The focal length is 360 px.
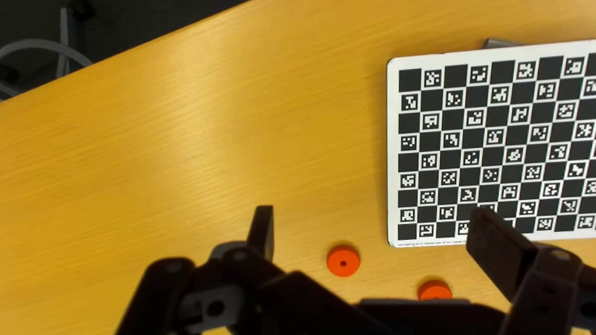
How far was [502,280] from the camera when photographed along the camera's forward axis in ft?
0.429

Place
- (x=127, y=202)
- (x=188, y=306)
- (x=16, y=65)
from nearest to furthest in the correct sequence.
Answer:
(x=188, y=306) → (x=127, y=202) → (x=16, y=65)

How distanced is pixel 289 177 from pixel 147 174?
15.6cm

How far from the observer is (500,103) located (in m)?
0.330

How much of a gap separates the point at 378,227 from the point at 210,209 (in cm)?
18.7

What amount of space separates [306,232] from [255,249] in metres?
0.287

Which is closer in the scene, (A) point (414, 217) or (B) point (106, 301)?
(A) point (414, 217)

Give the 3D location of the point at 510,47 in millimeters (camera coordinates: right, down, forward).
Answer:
(184, -104, 313)

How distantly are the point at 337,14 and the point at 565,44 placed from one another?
198 mm

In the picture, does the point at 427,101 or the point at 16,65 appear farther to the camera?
the point at 16,65

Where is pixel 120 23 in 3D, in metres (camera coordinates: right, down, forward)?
(-0.674, -0.549, 1.396)

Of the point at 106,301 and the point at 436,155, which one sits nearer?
the point at 436,155

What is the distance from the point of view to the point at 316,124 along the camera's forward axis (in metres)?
0.367

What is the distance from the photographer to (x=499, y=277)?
5.26 inches

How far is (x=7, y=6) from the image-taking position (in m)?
1.406

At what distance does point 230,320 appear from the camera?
116 mm

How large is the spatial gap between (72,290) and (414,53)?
485mm

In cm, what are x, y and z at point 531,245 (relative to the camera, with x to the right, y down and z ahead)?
(8.1, 2.7, 12.5)

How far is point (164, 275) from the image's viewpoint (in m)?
0.103

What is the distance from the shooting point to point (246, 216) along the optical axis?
405 mm

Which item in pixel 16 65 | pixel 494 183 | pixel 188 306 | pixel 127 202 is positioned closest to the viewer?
pixel 188 306

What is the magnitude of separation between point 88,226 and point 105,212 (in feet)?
0.100

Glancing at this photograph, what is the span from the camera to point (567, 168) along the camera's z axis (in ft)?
1.142
